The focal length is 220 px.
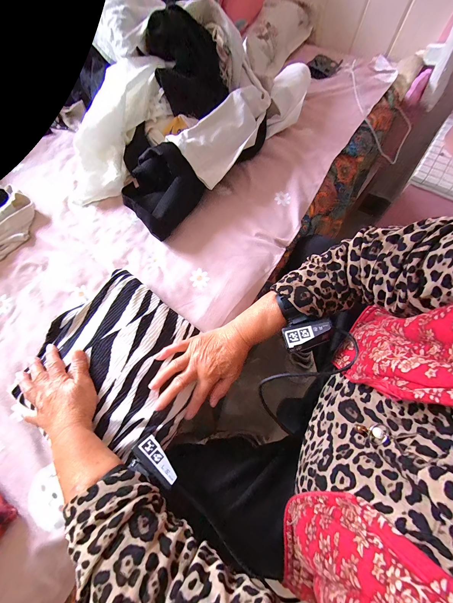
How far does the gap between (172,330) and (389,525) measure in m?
0.32

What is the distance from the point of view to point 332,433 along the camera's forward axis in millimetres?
268

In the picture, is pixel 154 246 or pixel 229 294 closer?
pixel 229 294

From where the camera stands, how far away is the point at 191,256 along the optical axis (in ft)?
1.47

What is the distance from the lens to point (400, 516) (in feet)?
0.56

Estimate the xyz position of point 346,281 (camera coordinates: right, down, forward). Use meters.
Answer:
(0.161, -0.027, 0.300)

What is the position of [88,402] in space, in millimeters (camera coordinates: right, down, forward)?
(-195, 143, 315)

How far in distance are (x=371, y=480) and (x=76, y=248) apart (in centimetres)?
59.3

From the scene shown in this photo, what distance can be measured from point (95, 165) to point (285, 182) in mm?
435

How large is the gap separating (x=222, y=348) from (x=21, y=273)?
0.45 m

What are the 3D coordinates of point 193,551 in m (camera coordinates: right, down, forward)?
(-0.030, 0.231, 0.206)

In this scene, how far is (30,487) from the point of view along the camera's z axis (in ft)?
1.02

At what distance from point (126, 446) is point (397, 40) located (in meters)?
1.23

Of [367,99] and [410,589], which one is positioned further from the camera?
[367,99]

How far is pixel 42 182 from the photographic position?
56.9 cm

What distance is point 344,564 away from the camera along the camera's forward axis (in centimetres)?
16.2

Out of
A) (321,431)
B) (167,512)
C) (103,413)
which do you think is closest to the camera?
(167,512)

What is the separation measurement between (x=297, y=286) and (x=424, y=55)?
0.85 meters

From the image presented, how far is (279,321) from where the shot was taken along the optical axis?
1.081 feet

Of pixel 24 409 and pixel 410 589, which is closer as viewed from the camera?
pixel 410 589

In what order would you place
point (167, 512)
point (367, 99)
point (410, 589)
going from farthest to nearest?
point (367, 99)
point (167, 512)
point (410, 589)

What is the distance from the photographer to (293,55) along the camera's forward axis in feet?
2.48

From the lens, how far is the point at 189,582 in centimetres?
17.8
